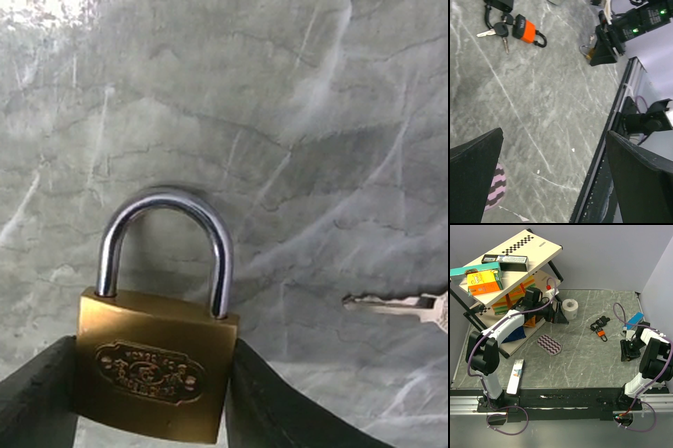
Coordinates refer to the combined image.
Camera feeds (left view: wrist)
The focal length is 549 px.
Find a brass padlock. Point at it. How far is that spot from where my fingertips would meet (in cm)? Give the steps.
Where the fingertips would meet: pixel (150, 349), depth ≈ 14.9 cm
Brass padlock: pixel (159, 383), depth ≈ 13.0 cm
Forward = object depth − fingertip depth = 13.0 − 14.9 = -1.9 cm
Right of the fingertips ≈ 0.3 cm
Down from the fingertips ≈ 0.6 cm
Straight-line distance = √(forward² + right² + down²) = √((-1.9)² + 0.3² + 0.6²) = 2.0 cm
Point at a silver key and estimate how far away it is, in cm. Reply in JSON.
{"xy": [445, 309], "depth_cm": 12.8}
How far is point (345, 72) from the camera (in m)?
0.096
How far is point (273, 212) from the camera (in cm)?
11.9
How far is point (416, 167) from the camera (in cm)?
10.6
